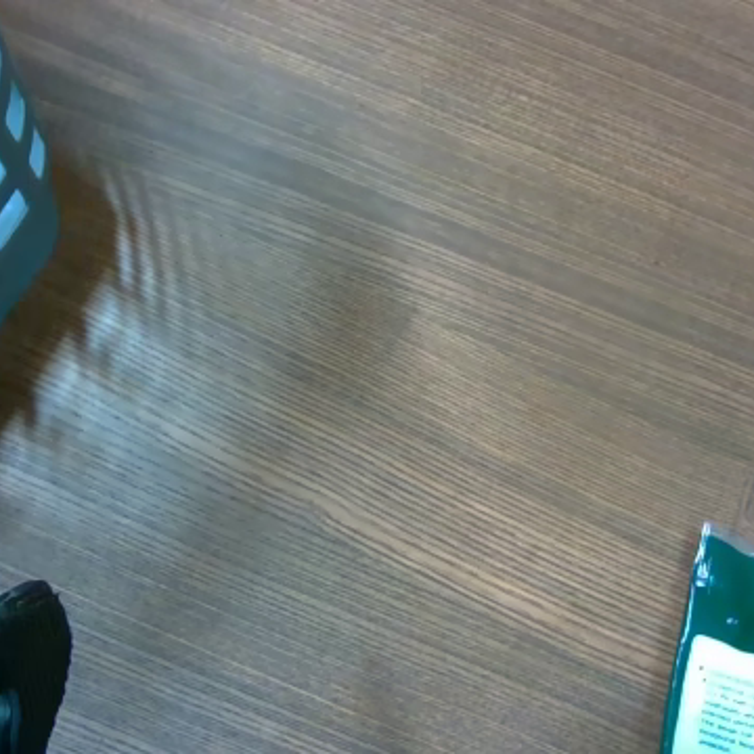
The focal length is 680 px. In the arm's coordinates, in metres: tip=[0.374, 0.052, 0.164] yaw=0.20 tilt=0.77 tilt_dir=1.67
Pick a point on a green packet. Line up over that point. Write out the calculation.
Green packet: at (721, 719)
Spot straight below the gripper: (373, 601)
Error right in the image ≈ 0.133 m
Error up in the image ≈ -0.042 m
Image right, in the arm's axes = (cos(yaw), sin(yaw)) = (cos(0.20), sin(0.20)) = (0.980, 0.199)
Image up, in the arm's axes = (-sin(yaw), cos(yaw)) = (-0.199, 0.980)
Move = error right × image right + error up × image up = 0.133 × (0.980, 0.199) + (-0.042) × (-0.199, 0.980) = (0.139, -0.015) m
Target = tip + move = (0.374, 0.052) + (0.139, -0.015) = (0.513, 0.037) m
Length of the move = √(0.139² + (-0.015)²) = 0.140 m
Lined up to begin with (within 0.02 m)? 0.140 ≥ 0.02, so no
